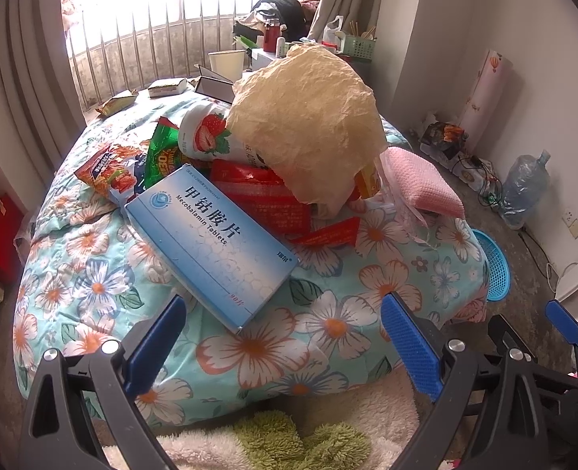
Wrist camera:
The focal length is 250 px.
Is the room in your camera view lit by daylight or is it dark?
Lit by daylight

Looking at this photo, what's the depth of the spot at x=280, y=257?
~18.4 centimeters.

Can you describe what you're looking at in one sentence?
I'm looking at a cluttered surface covered with a teal floral cloth, with a blue medicine box, colorful packets, a crumpled tan bag and a pink textured item on it, and black and blue gripper fingers in the foreground.

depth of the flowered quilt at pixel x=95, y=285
~17.6 centimeters.

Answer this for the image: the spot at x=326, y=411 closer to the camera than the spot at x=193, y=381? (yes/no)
No.

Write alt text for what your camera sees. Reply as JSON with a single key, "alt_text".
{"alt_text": "Black and blue gripper fingers in front of a table with a floral cover, holding a blue Mecobalamin Tablets box, snack bags and a crumpled tan bag."}

